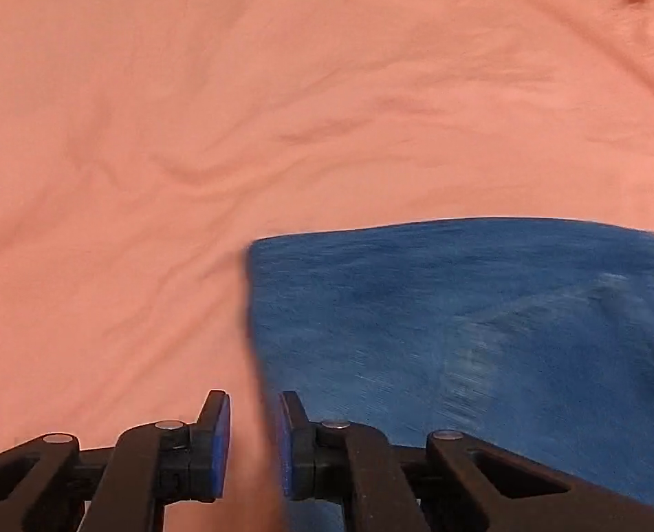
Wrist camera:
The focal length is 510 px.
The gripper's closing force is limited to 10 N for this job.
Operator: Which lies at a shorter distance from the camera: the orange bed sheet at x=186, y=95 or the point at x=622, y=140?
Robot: orange bed sheet at x=186, y=95
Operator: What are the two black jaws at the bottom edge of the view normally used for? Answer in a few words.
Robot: Gripping and picking up objects.
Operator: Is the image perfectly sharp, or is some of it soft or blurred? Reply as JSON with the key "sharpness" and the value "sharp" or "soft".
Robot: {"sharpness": "soft"}
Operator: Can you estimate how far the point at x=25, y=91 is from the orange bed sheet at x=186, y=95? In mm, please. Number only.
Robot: 119
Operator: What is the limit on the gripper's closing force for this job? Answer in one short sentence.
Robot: The closing force is limited to 10 N.
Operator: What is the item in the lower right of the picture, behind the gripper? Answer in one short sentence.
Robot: It is a piece of blue denim fabric, perhaps a folded pair of jeans.
